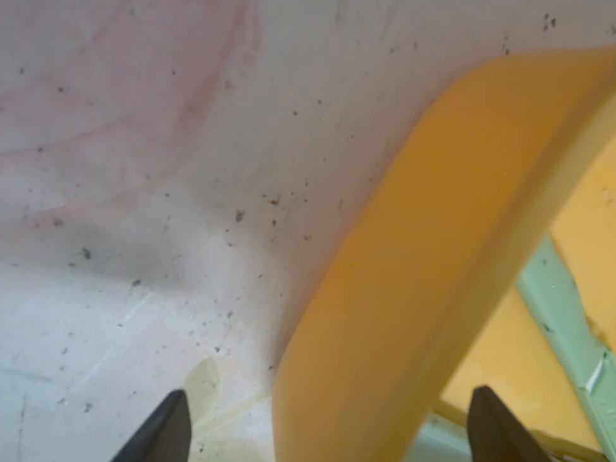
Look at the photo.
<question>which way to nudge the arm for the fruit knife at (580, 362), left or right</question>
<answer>Right.</answer>
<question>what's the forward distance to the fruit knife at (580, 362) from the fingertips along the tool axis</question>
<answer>1.9 inches.</answer>
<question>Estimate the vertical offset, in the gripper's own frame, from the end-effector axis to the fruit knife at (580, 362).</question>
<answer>Down: 1.7 inches.</answer>
